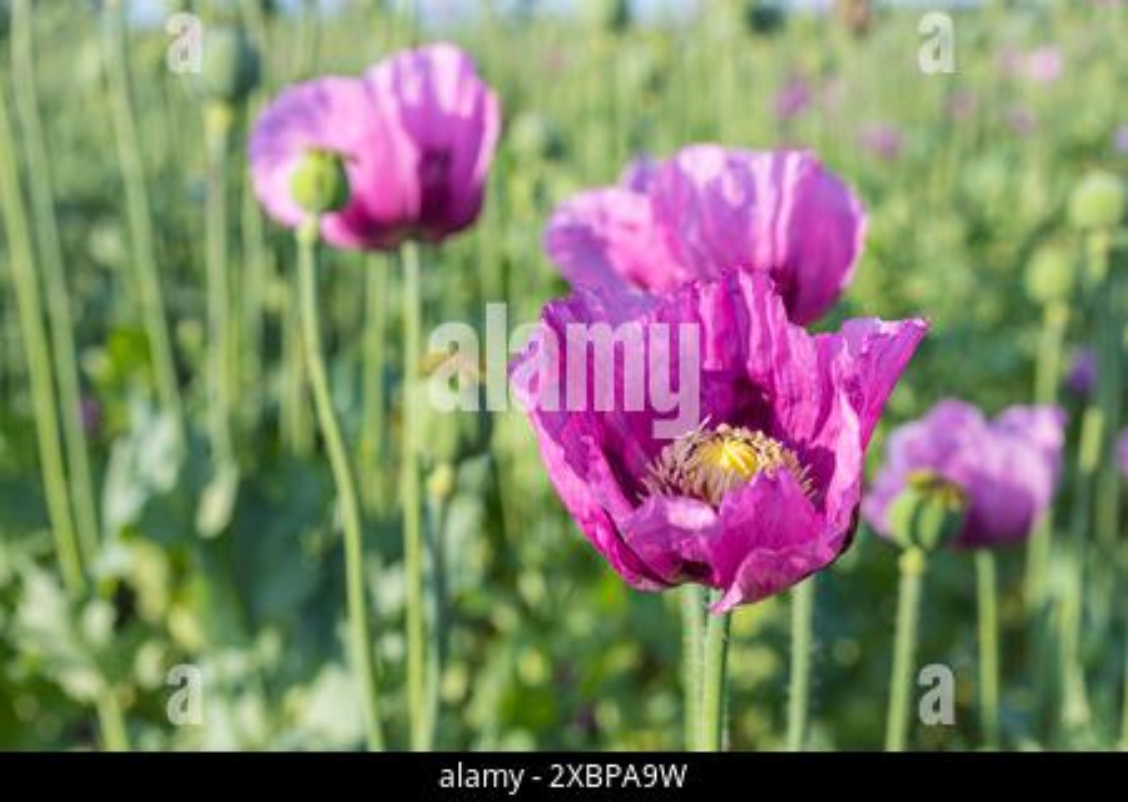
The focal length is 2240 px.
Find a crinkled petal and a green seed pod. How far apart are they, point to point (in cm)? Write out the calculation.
Crinkled petal: pixel (439, 134), depth ≈ 83.8 cm
Green seed pod: pixel (926, 512), depth ≈ 76.8 cm
Difference in the image plane ≈ 22.0 cm
Depth difference = 83.8 - 76.8 = 7.0 cm
Distance = √(difference in the image plane² + depth difference²) = √(22.0² + 7.0²) = 23.1 cm
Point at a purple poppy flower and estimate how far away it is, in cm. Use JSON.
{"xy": [728, 452], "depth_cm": 59.2}
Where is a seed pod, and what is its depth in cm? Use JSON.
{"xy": [229, 63], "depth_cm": 97.4}
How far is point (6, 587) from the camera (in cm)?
113.9
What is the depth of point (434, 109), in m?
0.838
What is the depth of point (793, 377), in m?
0.604
